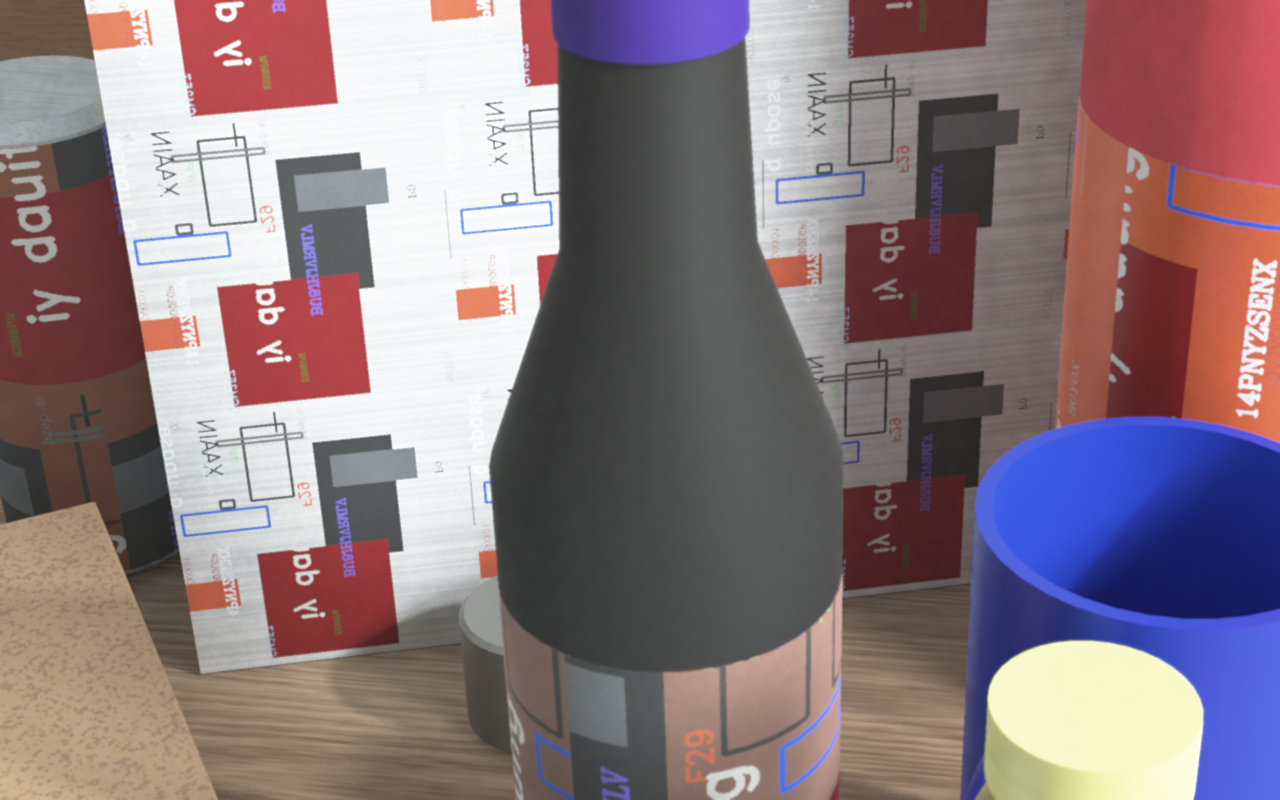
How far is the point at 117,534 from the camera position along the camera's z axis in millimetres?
569

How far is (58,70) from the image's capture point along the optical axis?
1.777ft

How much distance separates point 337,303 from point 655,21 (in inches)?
8.03

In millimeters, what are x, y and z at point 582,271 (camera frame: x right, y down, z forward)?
(-9, -20, 333)

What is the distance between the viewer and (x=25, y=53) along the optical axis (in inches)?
112.99

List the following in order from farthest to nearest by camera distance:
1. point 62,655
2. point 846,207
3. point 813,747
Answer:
1. point 846,207
2. point 62,655
3. point 813,747

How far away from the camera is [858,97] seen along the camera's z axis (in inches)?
19.28

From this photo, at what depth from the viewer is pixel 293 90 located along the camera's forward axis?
1.538 ft

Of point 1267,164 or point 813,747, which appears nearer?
point 813,747

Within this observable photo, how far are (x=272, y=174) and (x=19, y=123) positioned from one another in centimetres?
7.7

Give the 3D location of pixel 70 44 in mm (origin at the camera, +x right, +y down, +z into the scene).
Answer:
(-771, -481, 2894)

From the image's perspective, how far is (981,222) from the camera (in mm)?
511

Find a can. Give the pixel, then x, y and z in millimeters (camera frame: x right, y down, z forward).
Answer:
(72, 320), at (-142, -20, 536)

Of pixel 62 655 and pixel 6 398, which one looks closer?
pixel 62 655

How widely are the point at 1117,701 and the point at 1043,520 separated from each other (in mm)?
114

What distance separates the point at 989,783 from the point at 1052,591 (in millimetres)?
64

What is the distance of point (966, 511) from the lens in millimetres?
552

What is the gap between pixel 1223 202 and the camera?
41.3 centimetres
